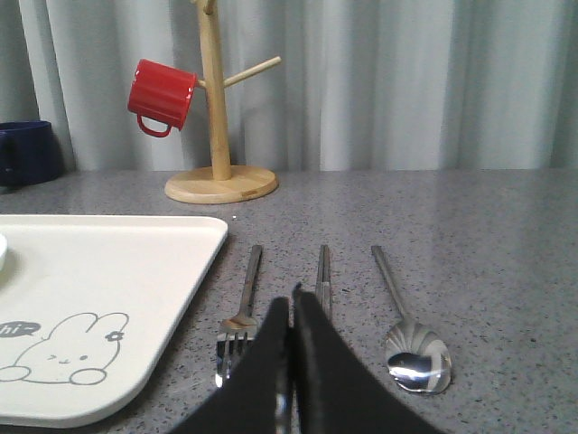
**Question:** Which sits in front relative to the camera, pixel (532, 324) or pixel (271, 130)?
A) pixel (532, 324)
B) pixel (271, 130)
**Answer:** A

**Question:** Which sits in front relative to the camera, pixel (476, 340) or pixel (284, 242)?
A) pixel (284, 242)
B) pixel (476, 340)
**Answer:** B

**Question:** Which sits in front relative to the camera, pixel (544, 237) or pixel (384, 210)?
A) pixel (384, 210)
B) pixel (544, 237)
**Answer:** B

